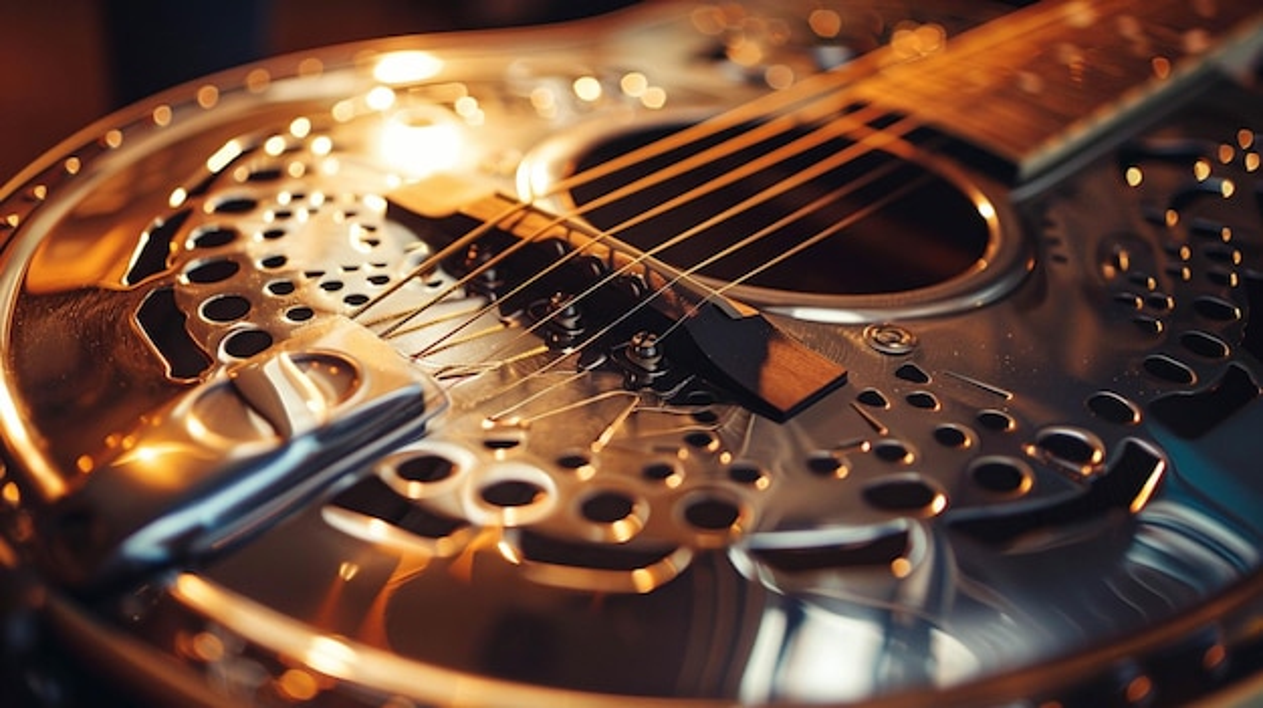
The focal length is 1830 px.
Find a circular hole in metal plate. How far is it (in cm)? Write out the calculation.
Position in the image: (904, 495)
Endpoints: (864, 491), (945, 499)
Size in the image = √((945 - 864)² + (499 - 491)²) = 81 px
Physical size ≈ 1.5 cm
Depth = focal length × physical size / size in the image = 1830 × 1.5 / 81 = 33.9 cm
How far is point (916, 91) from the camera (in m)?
0.460
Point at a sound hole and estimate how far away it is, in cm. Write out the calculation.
Position in the image: (838, 263)
Endpoints: (576, 190), (987, 243)
Size in the image = √((987 - 576)² + (243 - 190)²) = 414 px
Physical size ≈ 9.9 cm
Depth = focal length × physical size / size in the image = 1830 × 9.9 / 414 = 43.8 cm
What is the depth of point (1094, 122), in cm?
44.6
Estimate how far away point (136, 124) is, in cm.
41.6
